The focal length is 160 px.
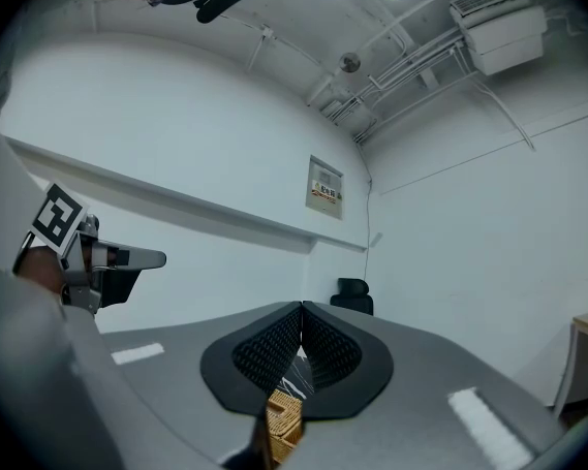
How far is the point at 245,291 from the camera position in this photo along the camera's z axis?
3.273 feet

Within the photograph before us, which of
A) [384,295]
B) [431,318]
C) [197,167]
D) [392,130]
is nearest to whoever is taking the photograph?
[197,167]

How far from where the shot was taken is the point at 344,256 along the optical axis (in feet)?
4.511

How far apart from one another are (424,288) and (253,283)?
4.404 feet

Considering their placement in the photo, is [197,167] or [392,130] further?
[392,130]

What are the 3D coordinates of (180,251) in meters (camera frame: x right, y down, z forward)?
(-0.681, 0.105, 0.830)

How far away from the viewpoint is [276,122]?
1.161m

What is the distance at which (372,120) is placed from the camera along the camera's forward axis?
1.503 meters

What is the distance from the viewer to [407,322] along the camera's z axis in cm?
105.3

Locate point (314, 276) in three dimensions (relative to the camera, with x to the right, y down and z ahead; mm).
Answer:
(158, 322, 1185)

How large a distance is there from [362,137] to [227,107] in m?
1.661

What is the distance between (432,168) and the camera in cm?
107.7

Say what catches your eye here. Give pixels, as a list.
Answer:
- box (283, 417)

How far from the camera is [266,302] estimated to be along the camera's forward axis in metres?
1.055

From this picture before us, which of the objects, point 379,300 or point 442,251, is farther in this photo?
point 379,300

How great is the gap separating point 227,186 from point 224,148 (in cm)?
28.1

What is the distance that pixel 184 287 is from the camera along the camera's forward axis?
0.809 m

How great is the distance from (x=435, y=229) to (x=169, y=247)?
6.345ft
